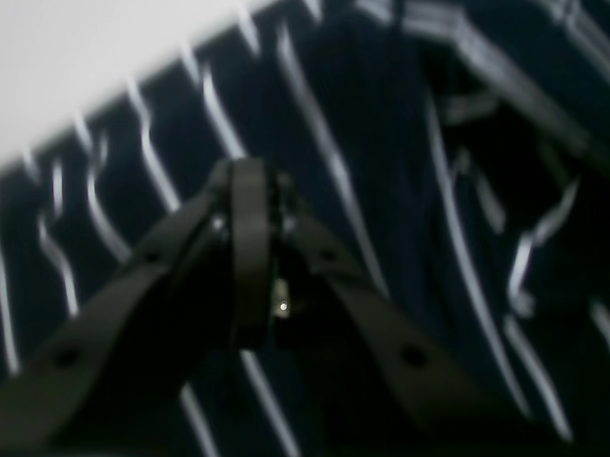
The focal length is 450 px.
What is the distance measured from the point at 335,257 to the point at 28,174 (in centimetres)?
15.2

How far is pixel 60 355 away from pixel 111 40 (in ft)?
0.49

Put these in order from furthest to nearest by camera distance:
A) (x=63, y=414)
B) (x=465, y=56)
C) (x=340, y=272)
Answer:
(x=465, y=56), (x=340, y=272), (x=63, y=414)

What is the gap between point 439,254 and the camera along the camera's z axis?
17.5cm

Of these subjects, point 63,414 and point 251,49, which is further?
point 251,49

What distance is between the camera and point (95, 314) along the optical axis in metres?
0.07

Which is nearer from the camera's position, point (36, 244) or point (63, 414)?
point (63, 414)

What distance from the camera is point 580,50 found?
0.17 m

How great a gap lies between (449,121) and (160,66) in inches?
4.45

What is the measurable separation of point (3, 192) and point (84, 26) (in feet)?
0.26

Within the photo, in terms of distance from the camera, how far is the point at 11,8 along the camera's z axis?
167mm

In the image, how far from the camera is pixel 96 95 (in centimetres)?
17.0

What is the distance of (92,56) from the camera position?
16.9cm

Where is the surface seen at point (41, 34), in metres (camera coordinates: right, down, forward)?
(-0.109, -0.081, 0.168)

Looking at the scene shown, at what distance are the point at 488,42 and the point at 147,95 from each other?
129mm

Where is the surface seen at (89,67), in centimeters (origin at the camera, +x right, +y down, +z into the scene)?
(-8.8, -6.6, 16.9)

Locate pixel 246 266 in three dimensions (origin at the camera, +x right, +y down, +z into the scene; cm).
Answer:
(-1.3, 0.8, 9.6)

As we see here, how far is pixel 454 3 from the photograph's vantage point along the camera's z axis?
0.547ft

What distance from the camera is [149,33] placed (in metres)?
0.17

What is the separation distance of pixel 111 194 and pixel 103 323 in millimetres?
121

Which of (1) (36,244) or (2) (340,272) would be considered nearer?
(2) (340,272)

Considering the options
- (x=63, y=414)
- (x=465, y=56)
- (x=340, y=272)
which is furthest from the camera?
(x=465, y=56)

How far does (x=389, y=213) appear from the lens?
6.85 inches
